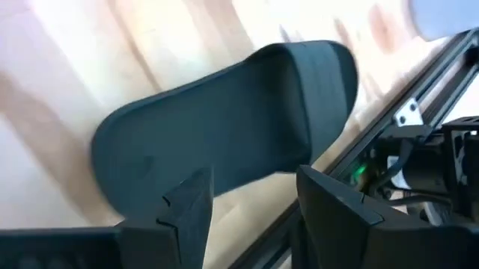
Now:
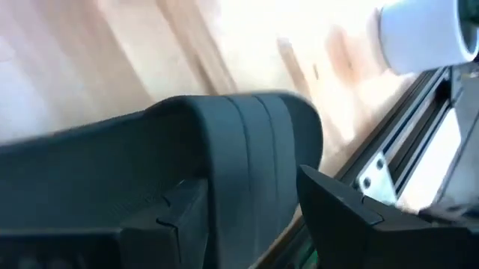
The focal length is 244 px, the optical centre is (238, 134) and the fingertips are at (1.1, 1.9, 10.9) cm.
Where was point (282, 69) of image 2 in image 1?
[336, 37]
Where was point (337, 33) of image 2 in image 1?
[376, 9]
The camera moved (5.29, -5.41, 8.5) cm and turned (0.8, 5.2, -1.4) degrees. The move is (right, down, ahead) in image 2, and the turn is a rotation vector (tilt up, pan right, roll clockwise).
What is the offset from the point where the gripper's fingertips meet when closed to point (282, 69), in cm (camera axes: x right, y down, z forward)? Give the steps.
Match in image 1: (336, 37)
Lens distortion: small
With the camera's turn undone = (336, 37) rotated by (-0.8, -5.2, 1.4) degrees = (313, 46)
Parallax in x = 313 - 282 = 31 px
Pixels from centre = 313 - 238 = 75 px
Depth = (focal length × move right - pixels from centre × move ahead) / parallax = (244 × 5.29 - 75 × 8.5) / 31 = (1290.76 - 637.5) / 31 = 653.26 / 31 = 21.1 cm
Right of the camera = (x - centre x) × depth / focal length = (282 - 238) × 21.1 / 244 = 3.8 cm
Down from the camera = (y - centre y) × depth / focal length = (69 - 134) × 21.1 / 244 = -5.6 cm
From the fingertips = (right, down, depth) - fingertips = (3.8, -5.6, 21.1) - (1.1, 1.9, 10.9) = (2.7, -7.5, 10.2) cm
Between the fingers? no
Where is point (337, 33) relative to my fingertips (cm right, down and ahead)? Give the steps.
Match in image 1: (376, 9)
Lens distortion: small, but the shift is too small to rely on once the turn is undone
Depth by eye ≈ 24.9 cm
Right of the camera = (x - centre x) × depth / focal length = (337 - 238) × 24.9 / 244 = 10.1 cm
Down from the camera = (y - centre y) × depth / focal length = (33 - 134) × 24.9 / 244 = -10.3 cm
From the fingertips = (right, down, depth) - fingertips = (10.1, -10.3, 24.9) - (1.1, 1.9, 10.9) = (9.0, -12.2, 14.0) cm
Between the fingers? no
